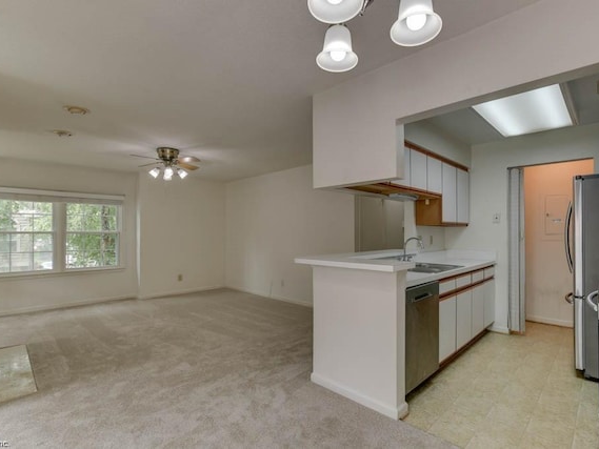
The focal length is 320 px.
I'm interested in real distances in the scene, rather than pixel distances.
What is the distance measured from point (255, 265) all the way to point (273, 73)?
4.67 metres

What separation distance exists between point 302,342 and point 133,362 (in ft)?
5.50

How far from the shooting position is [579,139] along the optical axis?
10.8 feet

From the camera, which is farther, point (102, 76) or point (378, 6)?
point (102, 76)

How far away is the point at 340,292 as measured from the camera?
2.44 meters

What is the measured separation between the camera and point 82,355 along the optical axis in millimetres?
3221

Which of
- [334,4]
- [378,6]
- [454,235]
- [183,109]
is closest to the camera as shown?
[334,4]

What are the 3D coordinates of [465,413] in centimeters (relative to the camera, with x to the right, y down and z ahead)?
(111, 127, 213)

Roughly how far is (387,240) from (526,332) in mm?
2517

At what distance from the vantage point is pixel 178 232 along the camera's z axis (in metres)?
6.52

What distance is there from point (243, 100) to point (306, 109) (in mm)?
586

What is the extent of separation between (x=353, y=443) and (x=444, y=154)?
2929mm

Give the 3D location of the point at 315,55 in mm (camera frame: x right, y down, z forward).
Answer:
(102, -1090, 2067)

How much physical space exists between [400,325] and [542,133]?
9.75 ft

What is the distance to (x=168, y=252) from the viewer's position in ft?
20.9

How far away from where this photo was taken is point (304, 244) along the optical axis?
18.2 feet

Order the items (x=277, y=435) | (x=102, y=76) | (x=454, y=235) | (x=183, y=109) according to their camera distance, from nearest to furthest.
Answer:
(x=277, y=435)
(x=102, y=76)
(x=183, y=109)
(x=454, y=235)

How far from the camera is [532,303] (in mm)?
4262

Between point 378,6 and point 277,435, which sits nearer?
point 378,6

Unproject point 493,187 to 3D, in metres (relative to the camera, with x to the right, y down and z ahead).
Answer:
(2.38, -0.45, 3.90)

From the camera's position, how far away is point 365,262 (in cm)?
222

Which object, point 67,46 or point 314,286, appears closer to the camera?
point 67,46

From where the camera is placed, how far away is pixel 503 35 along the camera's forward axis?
5.50 ft
